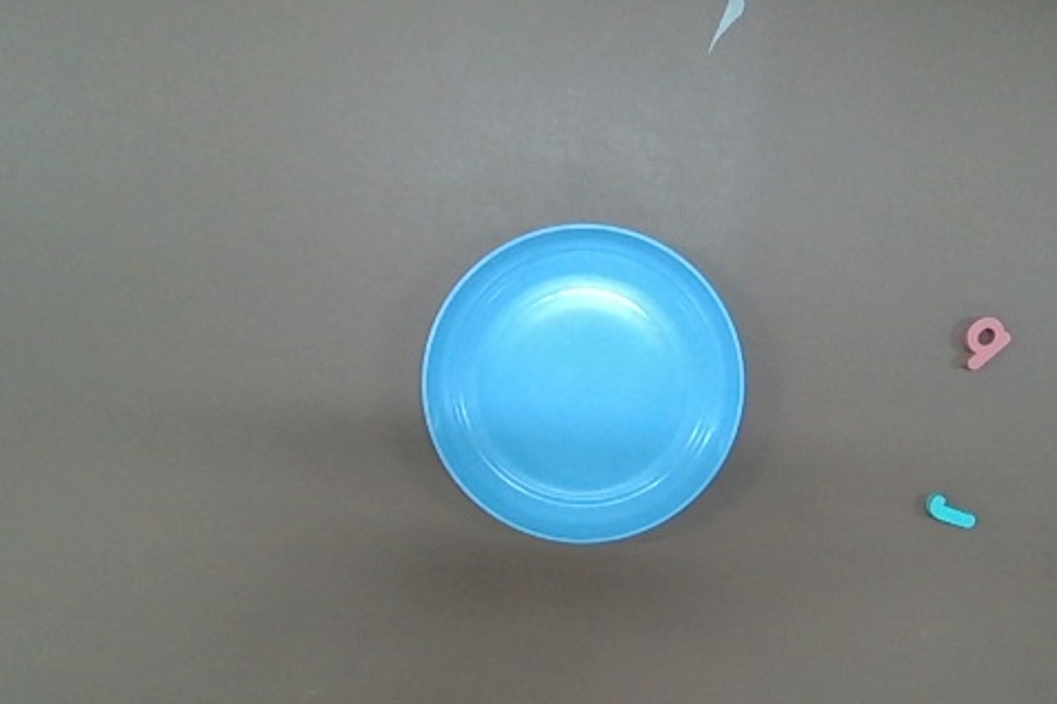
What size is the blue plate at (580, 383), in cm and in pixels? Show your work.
True size ~ 19.9 cm
Edge pixels: (420, 384), (745, 384)
Apparent size = 745 - 420 = 325 px
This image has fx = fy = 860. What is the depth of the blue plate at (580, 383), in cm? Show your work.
Depth = focal length * true size / apparent size = 860 * 19.9 / 325 = 52.7 cm
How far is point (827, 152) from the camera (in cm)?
53.1
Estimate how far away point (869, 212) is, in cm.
53.7
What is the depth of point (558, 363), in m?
0.543
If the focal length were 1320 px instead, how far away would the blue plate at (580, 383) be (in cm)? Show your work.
Depth = focal length * true size / apparent size = 1320 * 19.9 / 325 = 80.8 cm
